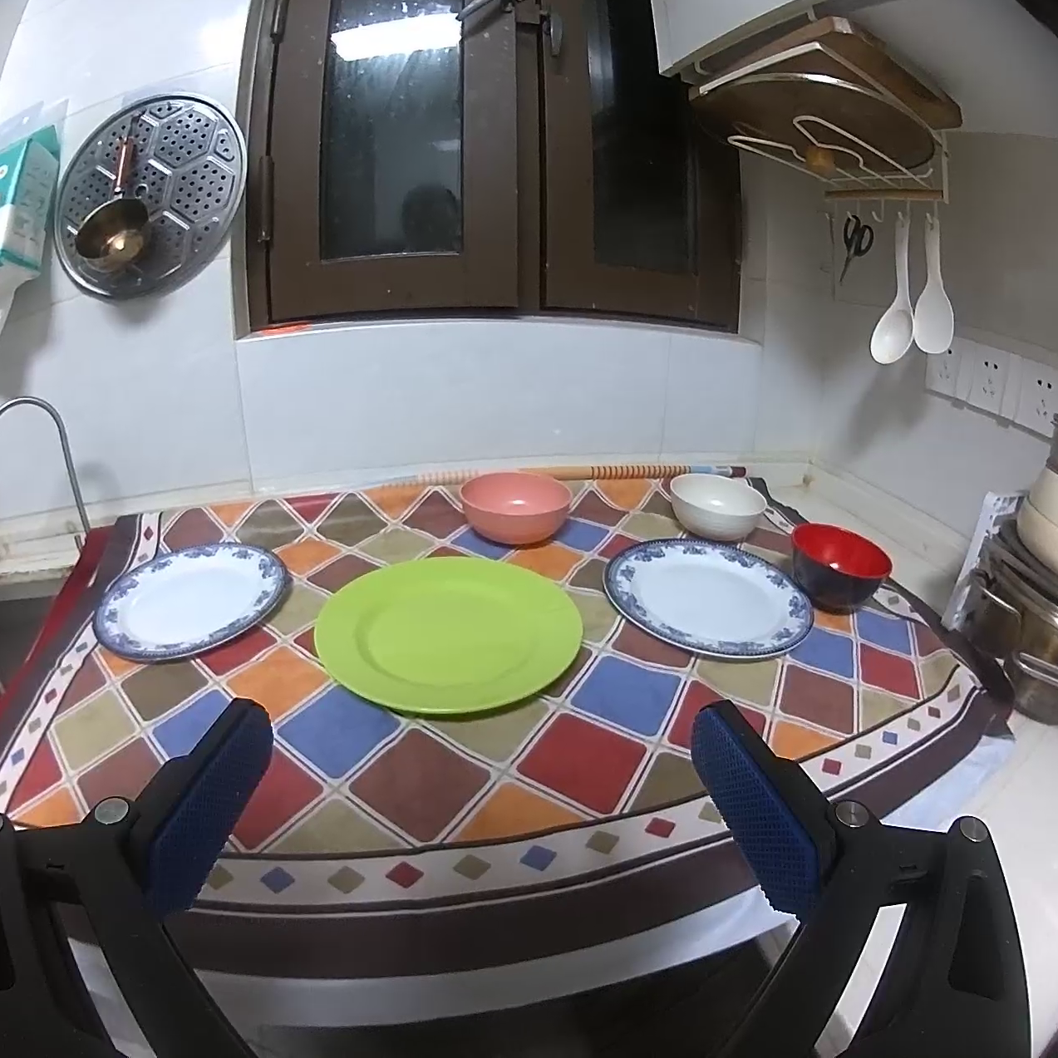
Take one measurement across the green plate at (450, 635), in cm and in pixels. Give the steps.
Real size ≈ 20.6 cm
Opposite edges: (314, 637), (583, 637)
Size in pixels = 583 − 314 = 269 px
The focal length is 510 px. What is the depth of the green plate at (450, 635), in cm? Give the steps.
Distance = focal length × real size ÷ size in pixels = 510 × 20.6 ÷ 269 = 39.1 cm
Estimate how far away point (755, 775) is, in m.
0.08
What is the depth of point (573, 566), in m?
0.52
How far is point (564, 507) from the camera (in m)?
0.53
